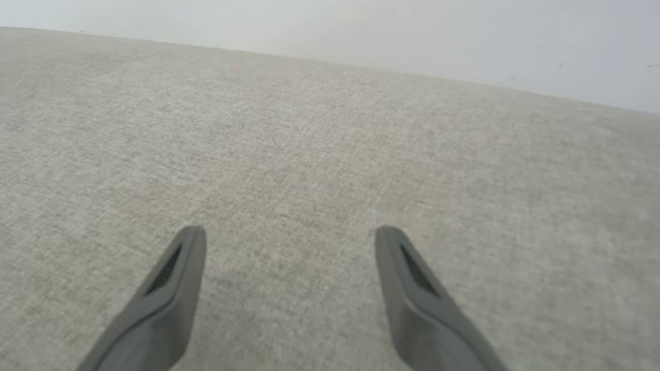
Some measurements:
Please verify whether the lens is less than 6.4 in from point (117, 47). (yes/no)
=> No.
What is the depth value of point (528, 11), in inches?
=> From the viewpoint of this photo, point (528, 11) is 16.3 in away.
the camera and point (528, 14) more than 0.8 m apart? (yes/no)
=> No.
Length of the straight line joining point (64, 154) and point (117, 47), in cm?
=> Going straight from point (64, 154) to point (117, 47) covers 17.4 cm.
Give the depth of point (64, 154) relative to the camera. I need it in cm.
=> The depth of point (64, 154) is 15.9 cm.
